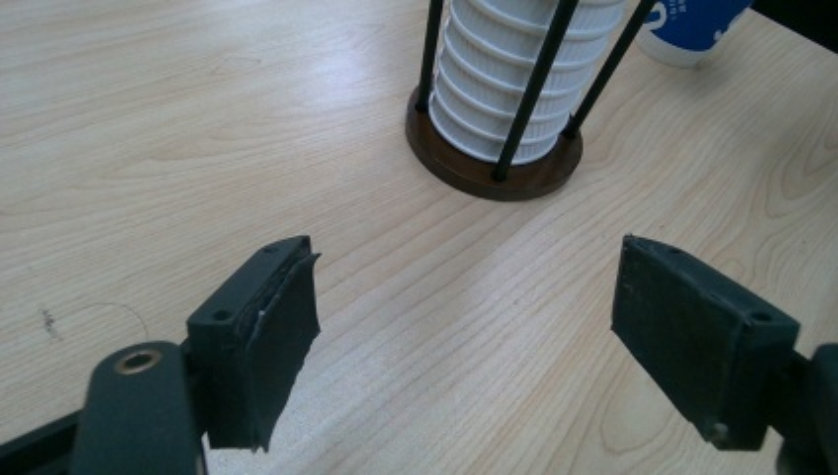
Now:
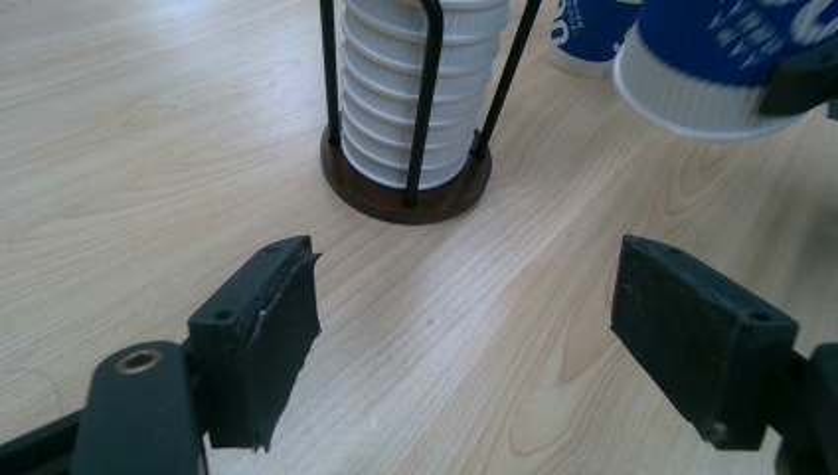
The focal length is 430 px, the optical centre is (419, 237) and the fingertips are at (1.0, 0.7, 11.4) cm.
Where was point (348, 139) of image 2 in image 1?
[440, 105]
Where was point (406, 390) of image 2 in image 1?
[494, 369]
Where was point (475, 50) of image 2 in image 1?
[603, 13]
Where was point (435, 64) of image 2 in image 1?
[562, 28]
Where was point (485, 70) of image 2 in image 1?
[605, 38]
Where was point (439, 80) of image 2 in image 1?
[559, 44]
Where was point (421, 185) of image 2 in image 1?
[514, 159]
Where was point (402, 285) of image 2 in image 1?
[488, 261]
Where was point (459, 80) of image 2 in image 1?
[579, 46]
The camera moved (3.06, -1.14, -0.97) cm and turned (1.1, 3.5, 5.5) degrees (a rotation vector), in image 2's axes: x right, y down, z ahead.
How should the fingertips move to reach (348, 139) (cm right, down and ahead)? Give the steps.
Match in image 1: (440, 105)
Lens distortion: small
Corrected for the turn = (440, 105) rotated by (-1.1, -3.5, -5.5) degrees = (401, 114)
Disparity in x = 401 - 348 = 53 px
Pixels from centre = 401 - 419 = -18 px
Depth = (focal length × move right - pixels from centre × move ahead) / disparity = (430 × 3.06 - (-18) × (-0.97)) / 53 = (1315.8 - 17.46) / 53 = 1298.34 / 53 = 24.5 cm
Right of the camera = (x - centre x) × depth / focal length = (348 - 419) × 24.5 / 430 = -4.0 cm
Down from the camera = (y - centre y) × depth / focal length = (139 - 237) × 24.5 / 430 = -5.6 cm
Offset = (right, down, depth) - fingertips = (-4.0, -5.6, 24.5) - (1.0, 0.7, 11.4) = (-5.0, -6.3, 13.1) cm
Is that point where the fingertips would close? no
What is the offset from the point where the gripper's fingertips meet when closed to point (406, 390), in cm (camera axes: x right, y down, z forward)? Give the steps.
Match in image 1: (494, 369)
Lens distortion: small
Corrected for the turn = (494, 369) rotated by (-1.1, -3.5, -5.5) degrees = (480, 370)
Disparity in x = 480 - 406 = 74 px
Pixels from centre = 480 - 419 = 61 px
Depth = (focal length × move right - pixels from centre × move ahead) / disparity = (430 × 3.06 - 61 × (-0.97)) / 74 = (1315.8 - (-59.17)) / 74 = 1374.97 / 74 = 18.6 cm
Right of the camera = (x - centre x) × depth / focal length = (406 - 419) × 18.6 / 430 = -0.6 cm
Down from the camera = (y - centre y) × depth / focal length = (390 - 237) × 18.6 / 430 = 6.6 cm
Offset = (right, down, depth) - fingertips = (-0.6, 6.6, 18.6) - (1.0, 0.7, 11.4) = (-1.6, 5.9, 7.2) cm
Is that point where the fingertips would close? no
